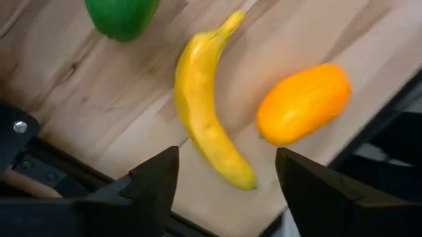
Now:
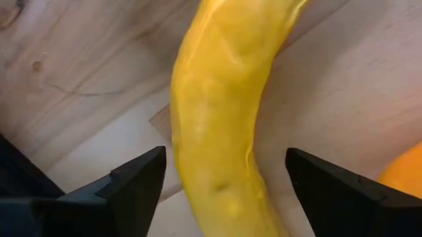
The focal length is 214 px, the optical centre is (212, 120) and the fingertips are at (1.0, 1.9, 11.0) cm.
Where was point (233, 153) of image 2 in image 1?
[209, 114]
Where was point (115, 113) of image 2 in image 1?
[136, 115]
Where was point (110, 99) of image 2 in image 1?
[132, 108]
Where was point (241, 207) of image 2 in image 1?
[217, 134]
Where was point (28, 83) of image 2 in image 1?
[78, 110]
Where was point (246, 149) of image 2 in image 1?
[213, 113]
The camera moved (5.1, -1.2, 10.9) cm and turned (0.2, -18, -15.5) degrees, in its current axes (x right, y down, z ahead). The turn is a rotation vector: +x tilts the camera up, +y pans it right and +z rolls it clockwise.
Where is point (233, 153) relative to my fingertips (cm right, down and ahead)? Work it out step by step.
Match in image 1: (209, 114)
Lens distortion: small
With the camera's turn undone = (209, 114) rotated by (-0.2, 18, 15.5) degrees = (279, 123)
Shift in x = 279 - 233 = 46 px
Pixels from centre = 279 - 212 = 67 px
Depth = (focal length * move right - pixels from centre * move ahead) / shift = (214 * 5.1 - 67 * 10.9) / 46 = (1091.4 - 730.3) / 46 = 361.1 / 46 = 7.9 cm
Right of the camera = (x - centre x) * depth / focal length = (233 - 212) * 7.9 / 214 = 0.8 cm
Down from the camera = (y - centre y) * depth / focal length = (153 - 120) * 7.9 / 214 = 1.2 cm
From the fingertips = (right, down, depth) - fingertips = (0.8, 1.2, 7.9) - (1.0, 1.9, 11.0) = (-0.2, -0.7, -3.1) cm
Is that point where the fingertips would close? maybe
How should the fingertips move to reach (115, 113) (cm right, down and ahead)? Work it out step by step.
Match in image 1: (136, 115)
Lens distortion: small
With the camera's turn undone = (136, 115) rotated by (-0.2, 18, 15.5) degrees = (209, 106)
Shift in x = 209 - 115 = 94 px
Pixels from centre = 209 - 212 = -3 px
Depth = (focal length * move right - pixels from centre * move ahead) / shift = (214 * 5.1 - (-3) * 10.9) / 94 = (1091.4 - (-32.7)) / 94 = 1124.1 / 94 = 12.0 cm
Right of the camera = (x - centre x) * depth / focal length = (115 - 212) * 12.0 / 214 = -5.4 cm
Down from the camera = (y - centre y) * depth / focal length = (113 - 120) * 12.0 / 214 = -0.4 cm
From the fingertips = (right, down, depth) - fingertips = (-5.4, -0.4, 12.0) - (1.0, 1.9, 11.0) = (-6.4, -2.3, 1.0) cm
Is that point where the fingertips would close? no
